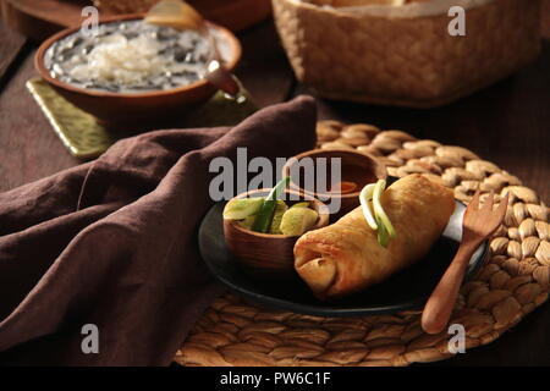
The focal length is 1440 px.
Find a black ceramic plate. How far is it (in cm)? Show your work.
Position in the image: (353, 304)
Edge pixels: (209, 268), (471, 277)
Size in pixels = √((471 - 209)² + (277 - 268)²) = 262 px
Real size ≈ 17.7 cm
Distance from the camera = focal length · real size / size in pixels = 1440 · 17.7 / 262 = 97.3 cm
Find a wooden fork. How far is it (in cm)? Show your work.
Position in the image: (457, 266)
Edge pixels: (427, 331), (493, 194)
Size in pixels = √((493 - 427)² + (331 - 194)²) = 152 px
Real size ≈ 10.1 cm
Distance from the camera = focal length · real size / size in pixels = 1440 · 10.1 / 152 = 95.7 cm
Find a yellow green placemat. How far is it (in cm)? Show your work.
Position in the image: (100, 137)
Edge pixels: (49, 120), (254, 110)
Size in pixels = √((254 - 49)² + (120 - 110)²) = 205 px
Real size ≈ 18.9 cm
Distance from the camera = focal length · real size / size in pixels = 1440 · 18.9 / 205 = 132.8 cm
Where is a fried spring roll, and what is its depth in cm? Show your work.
Position in the image: (361, 247)
Edge pixels: (303, 280), (452, 194)
Size in pixels = √((452 - 303)² + (280 - 194)²) = 172 px
Real size ≈ 11.5 cm
Distance from the camera = focal length · real size / size in pixels = 1440 · 11.5 / 172 = 96.3 cm
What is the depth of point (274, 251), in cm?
96.7
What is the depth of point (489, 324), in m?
0.971
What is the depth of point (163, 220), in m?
1.003
